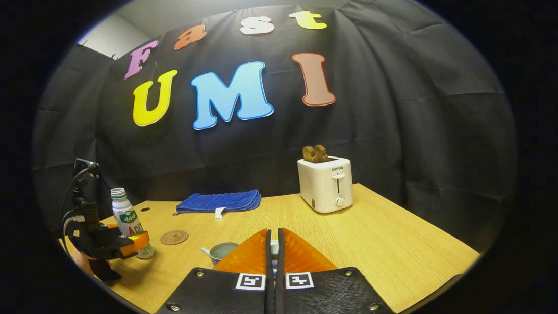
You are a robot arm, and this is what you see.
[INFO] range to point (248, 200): 57.6 cm
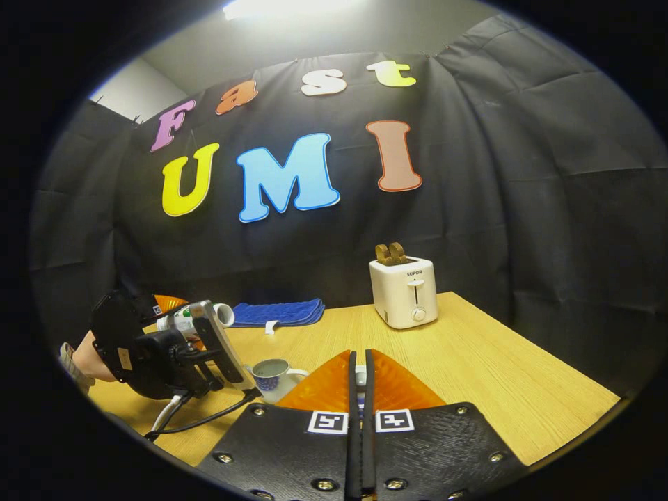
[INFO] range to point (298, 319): 59.3 cm
